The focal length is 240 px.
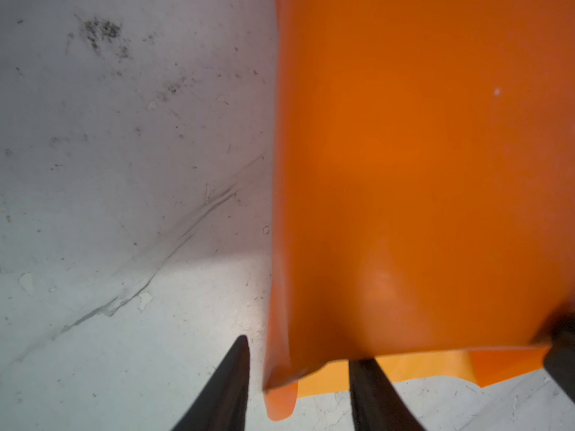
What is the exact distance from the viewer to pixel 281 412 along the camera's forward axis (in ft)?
0.53

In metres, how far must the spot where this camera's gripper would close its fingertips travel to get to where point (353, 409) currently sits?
0.03

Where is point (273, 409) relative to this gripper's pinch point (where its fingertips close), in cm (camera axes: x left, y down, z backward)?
(1.3, 6.8, -6.5)

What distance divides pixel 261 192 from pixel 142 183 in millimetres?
61

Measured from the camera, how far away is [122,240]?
13.4 cm

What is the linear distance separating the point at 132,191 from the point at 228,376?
0.10 metres

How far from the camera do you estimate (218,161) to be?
0.439 feet

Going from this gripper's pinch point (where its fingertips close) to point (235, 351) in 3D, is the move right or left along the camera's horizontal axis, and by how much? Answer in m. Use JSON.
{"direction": "left", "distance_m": 0.022}

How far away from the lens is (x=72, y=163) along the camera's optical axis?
4.98 inches

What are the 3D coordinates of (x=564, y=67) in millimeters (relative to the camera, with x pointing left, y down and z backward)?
(-72, -36, -58)

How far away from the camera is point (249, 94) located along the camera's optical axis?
0.13 meters

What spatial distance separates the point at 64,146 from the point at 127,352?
0.11 meters

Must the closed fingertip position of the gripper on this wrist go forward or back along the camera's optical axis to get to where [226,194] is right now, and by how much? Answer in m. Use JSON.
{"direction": "forward", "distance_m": 0.042}

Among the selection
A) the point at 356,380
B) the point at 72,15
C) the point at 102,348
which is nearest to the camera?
the point at 356,380

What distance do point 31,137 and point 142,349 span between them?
116 millimetres

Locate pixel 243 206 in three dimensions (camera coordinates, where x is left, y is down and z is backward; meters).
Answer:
(0.025, -0.005, -0.139)

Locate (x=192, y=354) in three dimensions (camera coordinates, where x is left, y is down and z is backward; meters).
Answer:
(0.056, 0.077, -0.148)

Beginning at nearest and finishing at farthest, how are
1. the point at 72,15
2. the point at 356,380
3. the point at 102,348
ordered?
1. the point at 356,380
2. the point at 72,15
3. the point at 102,348

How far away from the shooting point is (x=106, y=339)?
141mm

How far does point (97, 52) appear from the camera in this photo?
0.396ft

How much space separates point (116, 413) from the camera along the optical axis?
5.84 inches

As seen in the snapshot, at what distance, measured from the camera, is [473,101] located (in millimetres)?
59

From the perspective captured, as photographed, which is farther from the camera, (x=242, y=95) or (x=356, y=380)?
(x=242, y=95)

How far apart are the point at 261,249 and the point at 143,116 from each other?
3.49 inches

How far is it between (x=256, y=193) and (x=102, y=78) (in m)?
0.09
